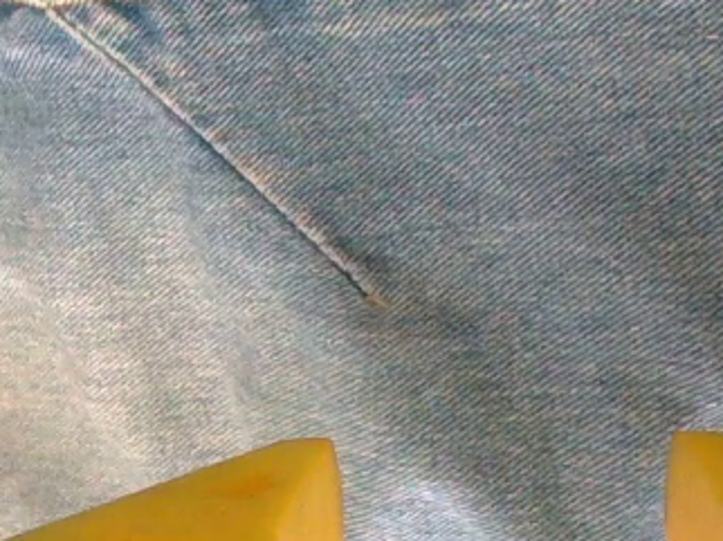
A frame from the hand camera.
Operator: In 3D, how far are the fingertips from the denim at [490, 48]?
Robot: 7.2 centimeters.
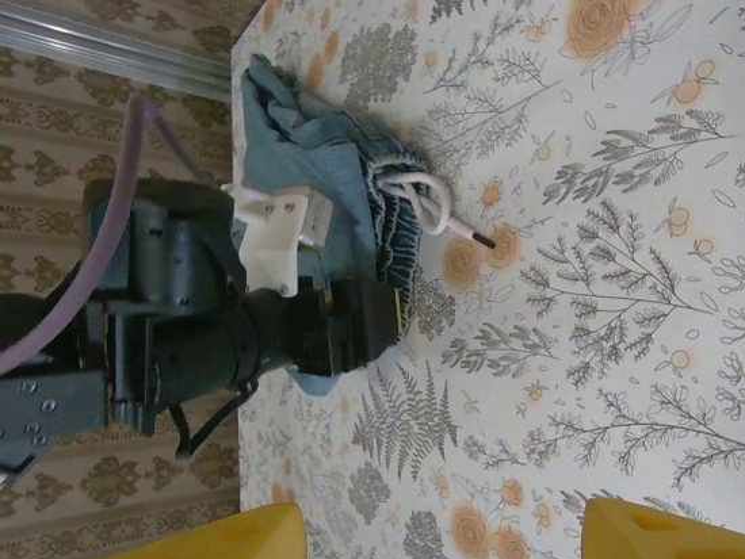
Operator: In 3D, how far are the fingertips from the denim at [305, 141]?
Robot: 44.0 centimeters.
